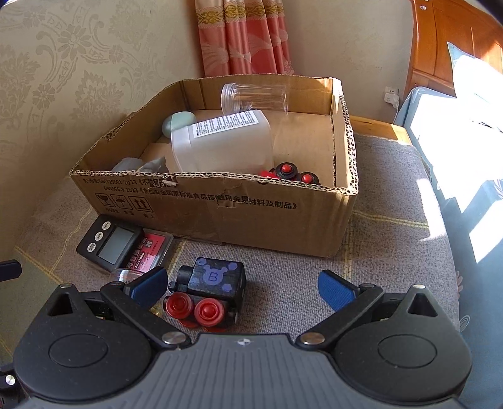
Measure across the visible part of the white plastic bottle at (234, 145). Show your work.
Real span ~ 8.3 cm
Endpoints: (174, 157), (271, 139)
Span in pixels = sqrt((271 - 174)**2 + (157 - 139)**2) = 99 px
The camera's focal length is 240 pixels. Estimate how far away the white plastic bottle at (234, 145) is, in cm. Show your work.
Distance = focal length * real span / span in pixels = 240 * 8.3 / 99 = 20.1 cm
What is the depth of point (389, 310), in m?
0.074
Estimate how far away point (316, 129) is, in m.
0.297
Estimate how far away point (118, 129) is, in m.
0.241
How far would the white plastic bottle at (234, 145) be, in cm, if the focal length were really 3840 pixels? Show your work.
Distance = focal length * real span / span in pixels = 3840 * 8.3 / 99 = 321.9 cm
